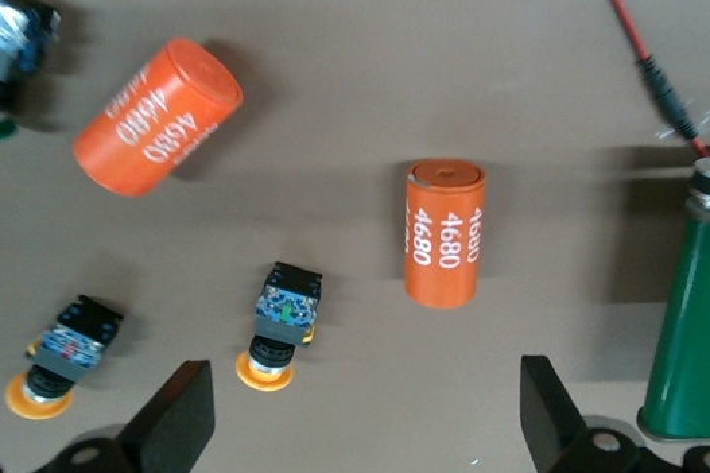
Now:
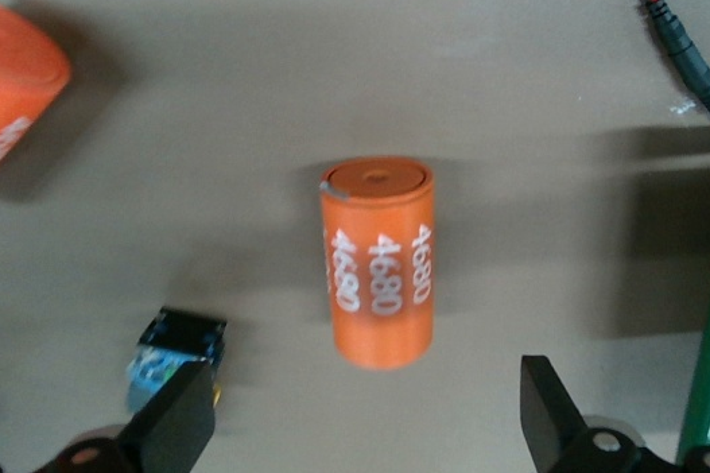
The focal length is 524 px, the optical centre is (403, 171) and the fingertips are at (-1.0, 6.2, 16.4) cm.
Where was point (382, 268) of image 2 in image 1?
[449, 235]
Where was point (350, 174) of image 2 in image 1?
[428, 170]
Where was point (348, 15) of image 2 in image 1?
[430, 60]
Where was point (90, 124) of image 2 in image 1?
[246, 127]
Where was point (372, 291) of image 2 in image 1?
[440, 251]
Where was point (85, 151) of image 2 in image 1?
[239, 145]
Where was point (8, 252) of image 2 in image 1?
[177, 215]
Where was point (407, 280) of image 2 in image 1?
[464, 246]
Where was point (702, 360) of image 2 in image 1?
[665, 326]
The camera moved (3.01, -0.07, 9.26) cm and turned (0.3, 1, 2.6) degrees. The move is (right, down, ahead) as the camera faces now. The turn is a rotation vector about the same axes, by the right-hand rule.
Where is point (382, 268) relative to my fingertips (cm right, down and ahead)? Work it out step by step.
In image 1: (449, 235)
Lens distortion: small
Without the rotation = (449, 235) rotated by (-0.3, -1, -2.6) degrees = (443, 236)
Parallax in x = 443 - 382 = 61 px
Pixels from centre = 443 - 403 = 40 px
Depth = (focal length · move right - pixels from centre · move ahead) / parallax = (524 · 3.01 - 40 · 9.26) / 61 = (1577.24 - 370.4) / 61 = 1206.84 / 61 = 19.8 cm
Right of the camera = (x - centre x) · depth / focal length = (382 - 403) · 19.8 / 524 = -0.8 cm
Down from the camera = (y - centre y) · depth / focal length = (268 - 171) · 19.8 / 524 = 3.7 cm
Offset = (right, down, depth) - fingertips = (-0.8, 3.7, 19.8) - (-1.0, 6.2, 16.4) = (0.2, -2.5, 3.4) cm
Between the fingers? no
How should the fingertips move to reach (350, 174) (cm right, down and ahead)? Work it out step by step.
In image 1: (428, 170)
Lens distortion: small
Without the rotation = (428, 170) rotated by (-0.3, -1, -2.6) degrees = (419, 172)
Parallax in x = 419 - 350 = 69 px
Pixels from centre = 419 - 403 = 16 px
Depth = (focal length · move right - pixels from centre · move ahead) / parallax = (524 · 3.01 - 16 · 9.26) / 69 = (1577.24 - 148.16) / 69 = 1429.08 / 69 = 20.7 cm
Right of the camera = (x - centre x) · depth / focal length = (350 - 403) · 20.7 / 524 = -2.1 cm
Down from the camera = (y - centre y) · depth / focal length = (174 - 171) · 20.7 / 524 = 0.1 cm
Offset = (right, down, depth) - fingertips = (-2.1, 0.1, 20.7) - (-1.0, 6.2, 16.4) = (-1.1, -6.1, 4.3) cm
Between the fingers? no
